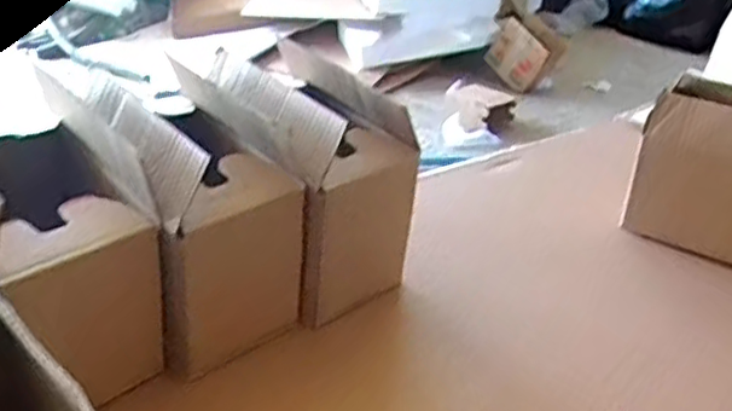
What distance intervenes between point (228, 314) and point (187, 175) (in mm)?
163

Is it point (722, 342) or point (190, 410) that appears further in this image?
point (722, 342)

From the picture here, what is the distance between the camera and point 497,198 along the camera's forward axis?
1.136 m

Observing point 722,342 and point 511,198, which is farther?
point 511,198

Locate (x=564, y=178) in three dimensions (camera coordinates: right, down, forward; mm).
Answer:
(282, -39, 1062)

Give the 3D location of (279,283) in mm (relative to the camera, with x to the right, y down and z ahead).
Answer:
(-81, 73, 700)

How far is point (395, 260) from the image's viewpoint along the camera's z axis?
77.9 cm

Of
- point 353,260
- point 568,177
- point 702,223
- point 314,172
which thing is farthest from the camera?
point 568,177

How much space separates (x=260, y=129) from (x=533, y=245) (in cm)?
59.4

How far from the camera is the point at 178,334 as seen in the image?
653 mm

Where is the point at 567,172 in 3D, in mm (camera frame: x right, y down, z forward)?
(286, -47, 1067)

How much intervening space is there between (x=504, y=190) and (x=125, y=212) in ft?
2.146

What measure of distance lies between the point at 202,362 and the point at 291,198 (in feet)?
0.558

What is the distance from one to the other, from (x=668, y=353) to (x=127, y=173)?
0.822m

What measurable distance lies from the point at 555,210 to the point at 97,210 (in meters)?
0.676

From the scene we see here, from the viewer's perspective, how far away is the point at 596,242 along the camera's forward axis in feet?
3.368

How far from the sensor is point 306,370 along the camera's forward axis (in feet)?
2.396

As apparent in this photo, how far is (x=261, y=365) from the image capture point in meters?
0.718

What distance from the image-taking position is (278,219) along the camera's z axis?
679 mm

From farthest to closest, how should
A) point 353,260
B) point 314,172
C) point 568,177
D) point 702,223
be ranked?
point 568,177 → point 702,223 → point 353,260 → point 314,172

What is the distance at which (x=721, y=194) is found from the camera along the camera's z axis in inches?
34.94

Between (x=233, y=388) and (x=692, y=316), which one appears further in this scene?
(x=692, y=316)

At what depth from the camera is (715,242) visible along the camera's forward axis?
3.063 feet
